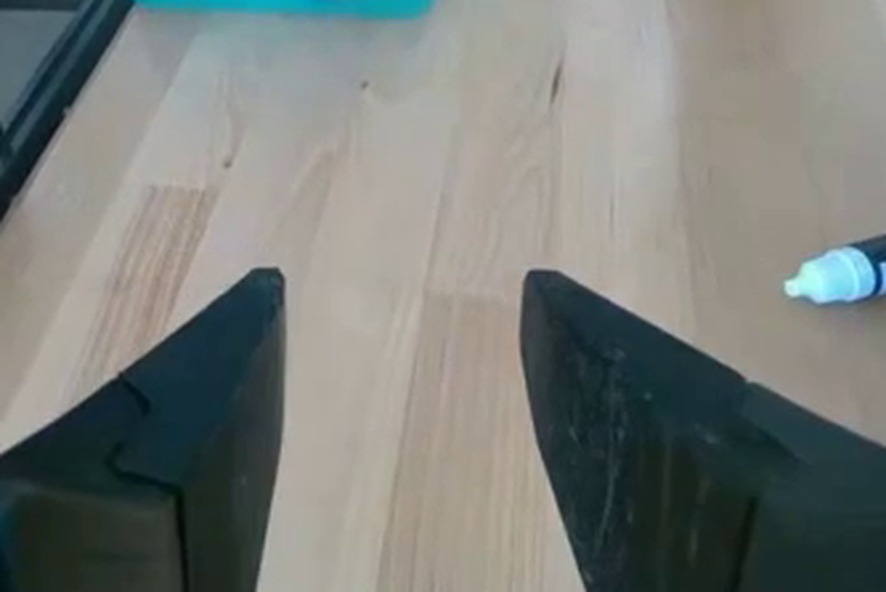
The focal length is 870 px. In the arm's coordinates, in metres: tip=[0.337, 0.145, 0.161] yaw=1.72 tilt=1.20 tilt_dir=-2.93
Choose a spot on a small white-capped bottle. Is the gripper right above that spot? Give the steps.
Small white-capped bottle: pixel (879, 266)
Where the gripper would land: below the picture
Offset right in the picture ≈ 0.152 m
Offset up in the picture ≈ 0.124 m
Picture right, in the arm's axes = (cos(yaw), sin(yaw)) = (cos(1.72), sin(1.72)) = (-0.149, 0.989)
Picture up, in the arm's axes = (-sin(yaw), cos(yaw)) = (-0.989, -0.149)
Move = offset right × picture right + offset up × picture up = 0.152 × (-0.149, 0.989) + 0.124 × (-0.989, -0.149) = (-0.145, 0.132) m
Target = tip + move = (0.337, 0.145) + (-0.145, 0.132) = (0.192, 0.277) m
Distance to move = √((-0.145)² + 0.132²) = 0.196 m
Lined up (within 0.02 m)? 0.196 ≥ 0.02, so no
